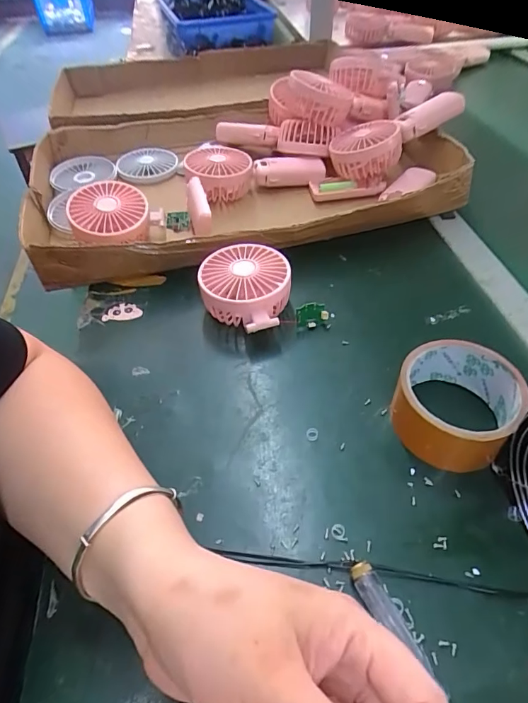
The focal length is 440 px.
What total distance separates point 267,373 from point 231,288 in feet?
0.301

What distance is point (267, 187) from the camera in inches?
22.90

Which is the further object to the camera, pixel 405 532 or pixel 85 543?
pixel 405 532

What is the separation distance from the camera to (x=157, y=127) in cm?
63.1

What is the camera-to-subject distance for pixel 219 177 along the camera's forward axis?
1.736ft

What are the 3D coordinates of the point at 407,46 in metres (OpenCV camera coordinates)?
(0.280, -0.597, 0.857)

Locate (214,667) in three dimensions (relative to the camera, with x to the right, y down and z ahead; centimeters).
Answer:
(-1.9, 11.8, 16.3)

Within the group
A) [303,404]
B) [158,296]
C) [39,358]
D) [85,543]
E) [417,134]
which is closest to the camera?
[85,543]

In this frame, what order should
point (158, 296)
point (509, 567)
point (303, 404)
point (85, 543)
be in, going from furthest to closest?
point (158, 296), point (303, 404), point (509, 567), point (85, 543)

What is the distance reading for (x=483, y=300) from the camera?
437mm

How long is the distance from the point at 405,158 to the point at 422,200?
0.492ft

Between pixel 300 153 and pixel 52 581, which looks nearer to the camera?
pixel 52 581

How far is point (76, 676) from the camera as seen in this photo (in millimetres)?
245

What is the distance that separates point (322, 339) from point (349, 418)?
93mm

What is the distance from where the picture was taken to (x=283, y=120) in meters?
0.623

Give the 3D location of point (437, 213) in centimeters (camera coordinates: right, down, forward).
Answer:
(21.0, -16.8, 53.0)

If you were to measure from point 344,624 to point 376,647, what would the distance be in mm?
14

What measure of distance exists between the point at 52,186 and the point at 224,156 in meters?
0.225

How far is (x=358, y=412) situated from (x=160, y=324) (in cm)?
21.4

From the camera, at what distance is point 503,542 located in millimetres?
287

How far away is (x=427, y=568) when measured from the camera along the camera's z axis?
28.0 cm

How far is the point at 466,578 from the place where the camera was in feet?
0.902

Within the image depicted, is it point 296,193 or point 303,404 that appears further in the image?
point 296,193
